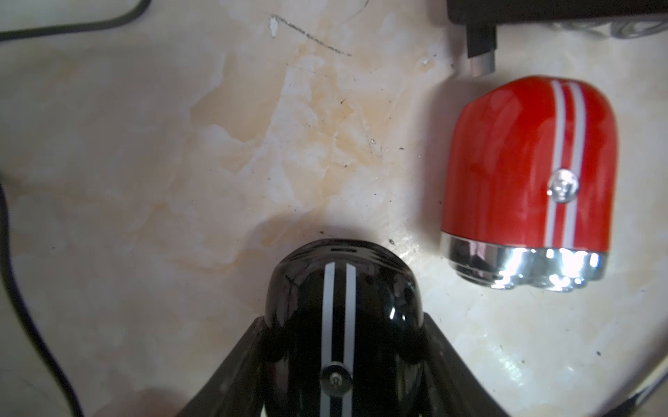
[request] Does point (436, 119) lie beyond 69 mm of the camera? True or false?
[reply] true
[request] Checking: how far is point (547, 103) from my camera right now?
[reply] The image puts point (547, 103) at a depth of 76 mm.
[request] What's the camera depth reading for the marbled desk at (181, 144)?
[reply] The marbled desk at (181, 144) sits 97 mm from the camera.
[request] Where along the depth axis is point (419, 64), counting from the camera?
[reply] Point (419, 64) sits 101 mm from the camera.
[request] How far back from the lens is point (167, 150)?
[reply] Point (167, 150) lies at roughly 96 mm from the camera.
